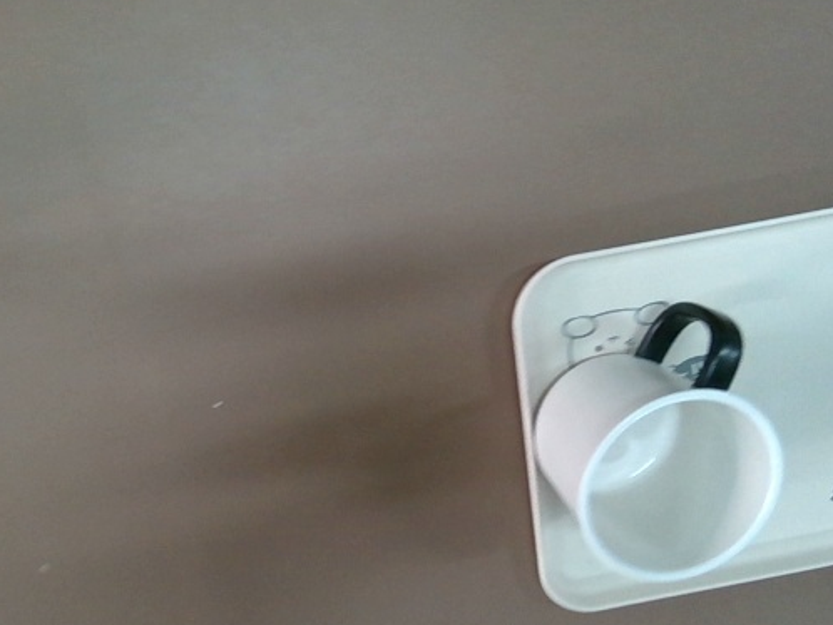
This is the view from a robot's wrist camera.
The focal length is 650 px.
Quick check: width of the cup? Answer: ~0.089m
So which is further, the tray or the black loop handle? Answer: The tray
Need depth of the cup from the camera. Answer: ~0.377m
